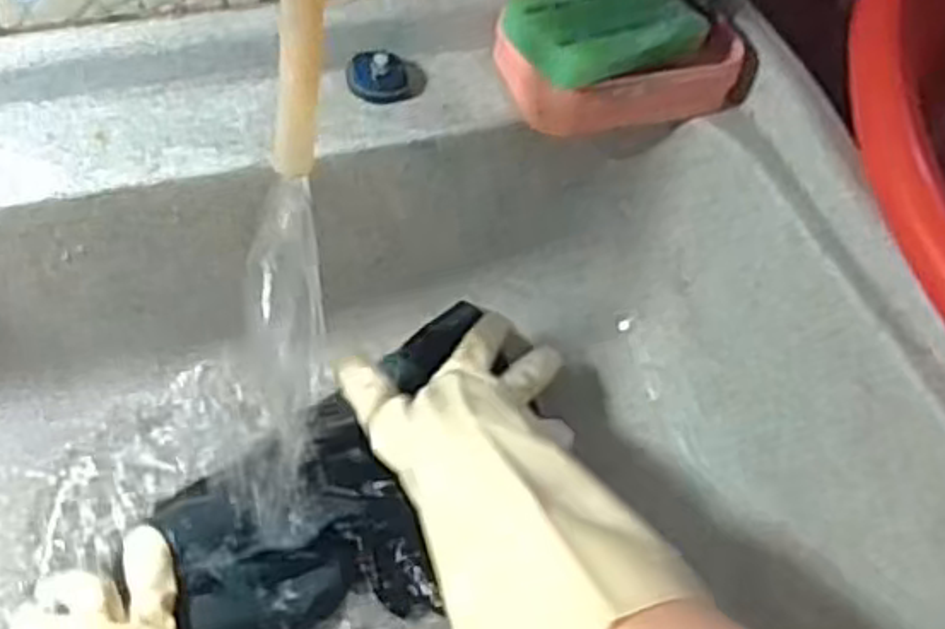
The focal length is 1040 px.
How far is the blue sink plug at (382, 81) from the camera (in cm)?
56.9
